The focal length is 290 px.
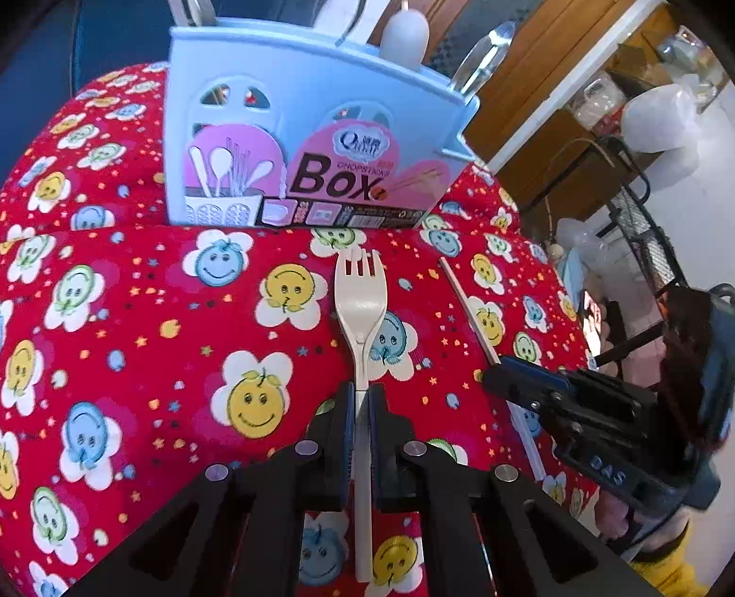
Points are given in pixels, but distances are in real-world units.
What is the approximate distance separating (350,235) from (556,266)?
43.5cm

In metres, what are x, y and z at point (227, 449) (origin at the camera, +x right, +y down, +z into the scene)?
(-0.058, 0.062, 0.099)

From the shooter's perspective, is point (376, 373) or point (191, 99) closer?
point (191, 99)

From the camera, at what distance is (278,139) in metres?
0.12

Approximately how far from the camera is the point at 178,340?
0.11 meters

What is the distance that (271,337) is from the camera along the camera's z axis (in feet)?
0.42

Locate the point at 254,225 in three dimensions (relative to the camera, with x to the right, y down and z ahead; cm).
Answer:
(-6.6, -4.4, 16.0)

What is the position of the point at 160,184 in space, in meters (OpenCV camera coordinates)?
(-0.144, -0.082, 0.155)

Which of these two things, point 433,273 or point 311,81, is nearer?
point 311,81

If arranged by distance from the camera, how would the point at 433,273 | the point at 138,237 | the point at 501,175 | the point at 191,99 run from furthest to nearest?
the point at 501,175, the point at 433,273, the point at 138,237, the point at 191,99

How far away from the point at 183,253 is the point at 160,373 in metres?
0.06

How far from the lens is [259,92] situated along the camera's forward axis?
9.3cm

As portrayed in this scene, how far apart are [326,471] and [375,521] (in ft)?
0.21

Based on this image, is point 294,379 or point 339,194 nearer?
point 294,379

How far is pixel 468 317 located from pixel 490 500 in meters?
0.14

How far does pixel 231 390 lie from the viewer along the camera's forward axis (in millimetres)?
111

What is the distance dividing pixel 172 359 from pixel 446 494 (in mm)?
117

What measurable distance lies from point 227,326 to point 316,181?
0.09 m

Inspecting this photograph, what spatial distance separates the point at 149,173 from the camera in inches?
5.84

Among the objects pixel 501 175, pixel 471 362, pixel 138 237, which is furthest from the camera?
pixel 501 175

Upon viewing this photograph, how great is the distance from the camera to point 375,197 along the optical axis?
174 millimetres

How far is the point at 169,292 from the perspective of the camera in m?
0.12

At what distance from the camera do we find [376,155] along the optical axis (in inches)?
5.65
